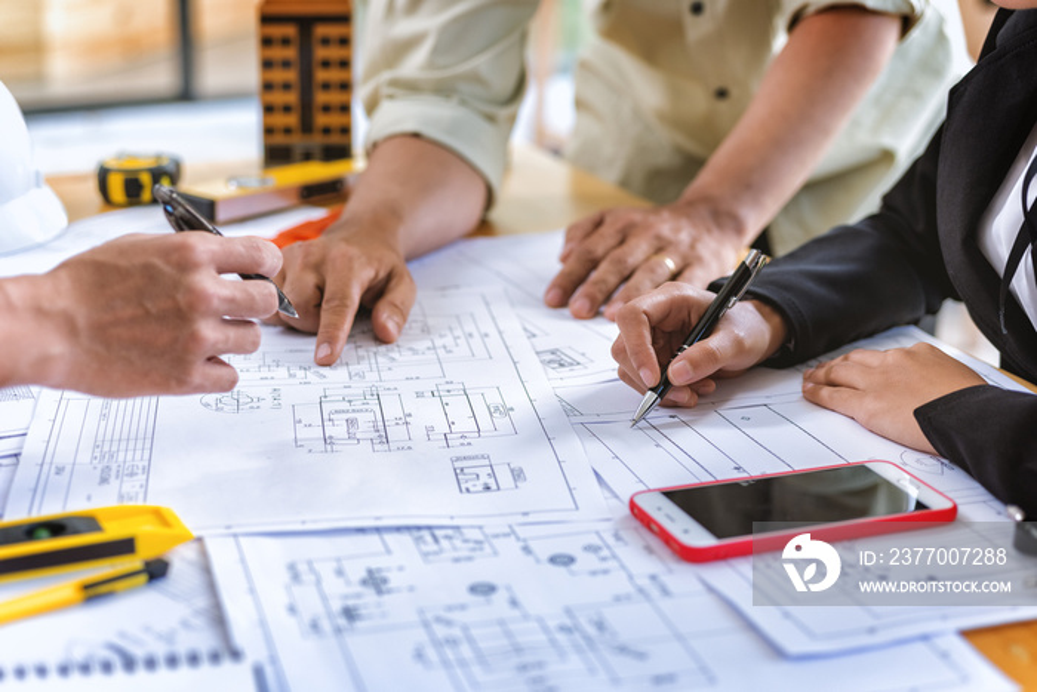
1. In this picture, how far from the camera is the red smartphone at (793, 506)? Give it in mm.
I'd estimate 739 millimeters.
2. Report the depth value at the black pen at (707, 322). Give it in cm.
Somewhere near 87.9 centimeters.
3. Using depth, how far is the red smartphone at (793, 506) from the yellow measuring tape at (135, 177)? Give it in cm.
Just about 65.5 centimeters.
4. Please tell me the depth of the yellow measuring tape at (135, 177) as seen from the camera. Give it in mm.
Its depth is about 1175 millimeters.
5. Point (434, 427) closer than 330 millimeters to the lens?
no
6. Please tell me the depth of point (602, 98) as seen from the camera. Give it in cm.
Around 139.4 centimeters.
